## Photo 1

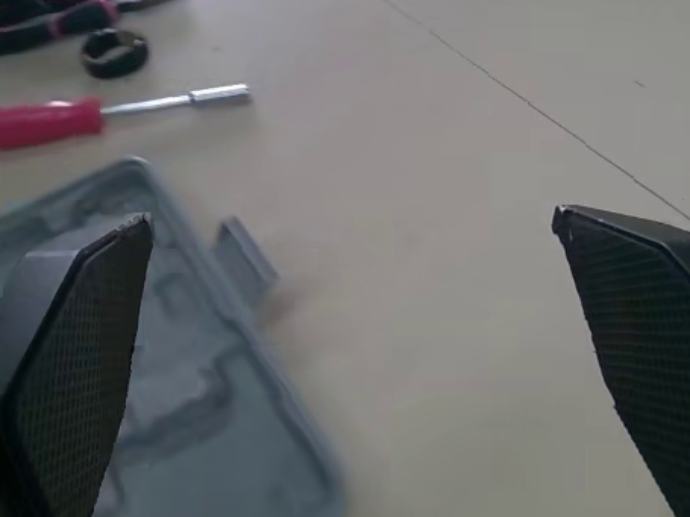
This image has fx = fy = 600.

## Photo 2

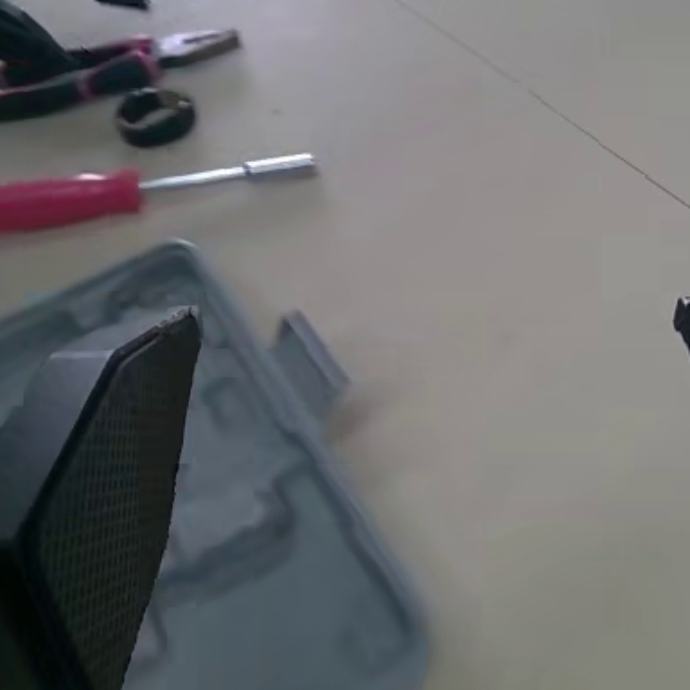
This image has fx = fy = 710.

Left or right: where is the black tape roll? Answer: left
